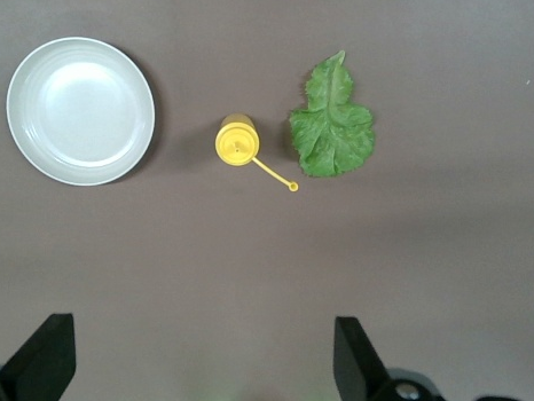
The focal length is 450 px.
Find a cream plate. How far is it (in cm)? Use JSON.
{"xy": [80, 112], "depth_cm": 60.9}
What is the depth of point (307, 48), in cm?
59.8
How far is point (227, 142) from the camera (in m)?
0.472
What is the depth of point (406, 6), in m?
0.586
